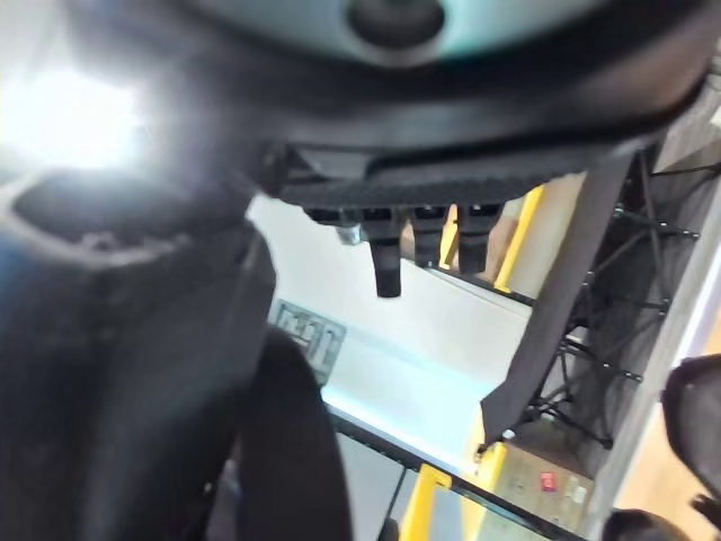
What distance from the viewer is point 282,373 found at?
74mm

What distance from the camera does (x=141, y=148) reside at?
0.049m

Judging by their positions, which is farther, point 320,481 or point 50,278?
point 320,481

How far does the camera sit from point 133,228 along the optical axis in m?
0.043

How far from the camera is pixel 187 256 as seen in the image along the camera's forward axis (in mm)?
46

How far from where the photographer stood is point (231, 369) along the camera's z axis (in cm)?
6.0

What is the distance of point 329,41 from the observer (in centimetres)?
4.2

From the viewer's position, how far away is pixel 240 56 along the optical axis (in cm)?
4.3

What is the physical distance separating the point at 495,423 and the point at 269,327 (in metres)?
1.738

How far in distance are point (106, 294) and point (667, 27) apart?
74 millimetres

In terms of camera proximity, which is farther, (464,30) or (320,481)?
(320,481)

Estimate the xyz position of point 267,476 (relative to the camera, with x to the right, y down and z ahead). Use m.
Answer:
(-0.019, 0.038, 0.065)

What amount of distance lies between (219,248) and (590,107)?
0.184ft

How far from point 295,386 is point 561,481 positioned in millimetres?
1927

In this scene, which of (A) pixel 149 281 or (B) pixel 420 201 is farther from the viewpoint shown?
(B) pixel 420 201

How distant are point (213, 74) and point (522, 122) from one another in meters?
0.043

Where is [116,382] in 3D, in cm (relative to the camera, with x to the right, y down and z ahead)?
(-3.2, 1.3, 4.3)

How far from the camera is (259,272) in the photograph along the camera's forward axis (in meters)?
0.060

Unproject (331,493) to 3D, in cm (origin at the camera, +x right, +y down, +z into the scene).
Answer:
(-0.7, 4.1, 6.5)

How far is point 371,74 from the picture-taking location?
0.045 m
